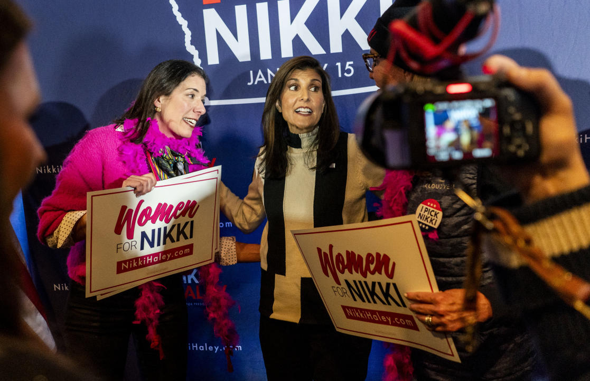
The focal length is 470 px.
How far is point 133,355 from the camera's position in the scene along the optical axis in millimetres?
2471

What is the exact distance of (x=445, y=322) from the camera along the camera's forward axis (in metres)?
1.22

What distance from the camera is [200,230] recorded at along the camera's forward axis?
1921mm

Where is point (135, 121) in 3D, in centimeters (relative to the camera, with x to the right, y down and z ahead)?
(-65, -28, 194)

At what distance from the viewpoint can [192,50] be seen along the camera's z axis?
7.06ft

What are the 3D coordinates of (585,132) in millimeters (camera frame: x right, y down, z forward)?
(1087, -218, 1769)

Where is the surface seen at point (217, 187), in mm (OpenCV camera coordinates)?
(-313, -14, 1917)

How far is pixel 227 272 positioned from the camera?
88.7 inches

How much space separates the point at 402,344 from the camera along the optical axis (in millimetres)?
1477

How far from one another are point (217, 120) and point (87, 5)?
855 millimetres

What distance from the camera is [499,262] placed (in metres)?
0.70

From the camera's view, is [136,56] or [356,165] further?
[136,56]

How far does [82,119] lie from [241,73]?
0.86 m

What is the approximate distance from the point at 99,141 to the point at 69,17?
2.73 feet

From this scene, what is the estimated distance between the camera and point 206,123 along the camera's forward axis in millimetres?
2178

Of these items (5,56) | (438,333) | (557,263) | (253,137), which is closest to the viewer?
(5,56)

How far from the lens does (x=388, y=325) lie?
1390mm

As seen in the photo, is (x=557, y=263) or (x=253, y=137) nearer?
(x=557, y=263)

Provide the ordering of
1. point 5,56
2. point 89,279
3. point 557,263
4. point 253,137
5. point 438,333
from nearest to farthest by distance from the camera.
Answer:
point 5,56 → point 557,263 → point 438,333 → point 89,279 → point 253,137

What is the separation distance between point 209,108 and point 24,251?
1.24m

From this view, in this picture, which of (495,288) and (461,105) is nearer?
(461,105)

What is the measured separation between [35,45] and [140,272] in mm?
1326

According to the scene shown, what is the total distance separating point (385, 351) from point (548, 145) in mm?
1642
